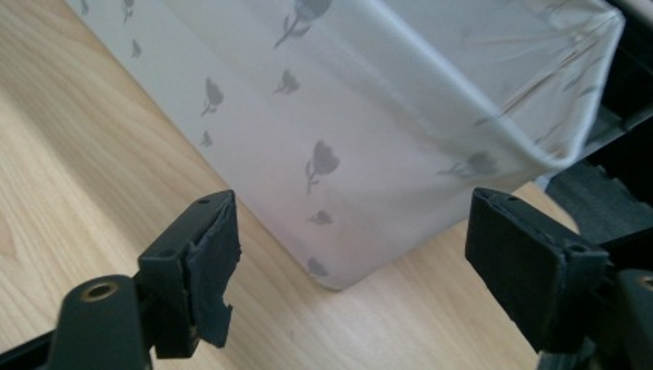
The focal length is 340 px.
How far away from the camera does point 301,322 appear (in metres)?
0.248

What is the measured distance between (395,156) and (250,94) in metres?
0.097

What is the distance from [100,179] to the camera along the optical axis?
0.814 feet

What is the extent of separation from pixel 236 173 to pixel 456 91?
0.582 ft

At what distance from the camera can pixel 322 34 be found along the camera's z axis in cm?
14.3

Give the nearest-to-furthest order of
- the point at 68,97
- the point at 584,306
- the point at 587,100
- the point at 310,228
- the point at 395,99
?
the point at 584,306 → the point at 395,99 → the point at 587,100 → the point at 310,228 → the point at 68,97

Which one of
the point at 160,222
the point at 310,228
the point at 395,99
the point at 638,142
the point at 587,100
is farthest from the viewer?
the point at 638,142

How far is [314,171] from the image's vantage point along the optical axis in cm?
19.2

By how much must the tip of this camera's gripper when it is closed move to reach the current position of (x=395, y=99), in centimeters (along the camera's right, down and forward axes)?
(2.0, -4.2, 2.5)

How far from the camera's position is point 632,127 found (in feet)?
4.395

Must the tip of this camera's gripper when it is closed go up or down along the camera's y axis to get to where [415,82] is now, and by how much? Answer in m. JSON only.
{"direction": "up", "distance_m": 0.046}

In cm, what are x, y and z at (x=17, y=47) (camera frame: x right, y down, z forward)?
(-25.7, -11.5, 27.8)

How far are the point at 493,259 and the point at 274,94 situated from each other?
138mm

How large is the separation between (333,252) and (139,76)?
0.729ft

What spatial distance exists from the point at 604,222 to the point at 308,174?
82.12 inches

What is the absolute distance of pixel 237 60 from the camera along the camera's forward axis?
0.189m

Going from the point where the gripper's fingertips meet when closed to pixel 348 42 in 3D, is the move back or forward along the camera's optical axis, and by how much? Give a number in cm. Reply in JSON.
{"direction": "forward", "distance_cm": 2.6}

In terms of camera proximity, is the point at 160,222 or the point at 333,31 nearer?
the point at 333,31

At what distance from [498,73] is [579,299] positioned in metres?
0.354

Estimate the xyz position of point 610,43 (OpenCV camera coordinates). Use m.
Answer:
(0.194, -0.096, 0.227)

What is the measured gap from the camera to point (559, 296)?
6.5 centimetres

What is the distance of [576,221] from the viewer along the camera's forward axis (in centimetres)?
162.2

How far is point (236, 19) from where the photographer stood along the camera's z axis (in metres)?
0.170

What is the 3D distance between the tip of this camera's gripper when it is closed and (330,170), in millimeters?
73

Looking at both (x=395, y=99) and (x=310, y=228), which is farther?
(x=310, y=228)

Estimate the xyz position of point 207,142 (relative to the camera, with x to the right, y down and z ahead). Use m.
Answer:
(-0.093, -0.033, 0.261)

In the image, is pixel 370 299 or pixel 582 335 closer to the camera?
pixel 582 335
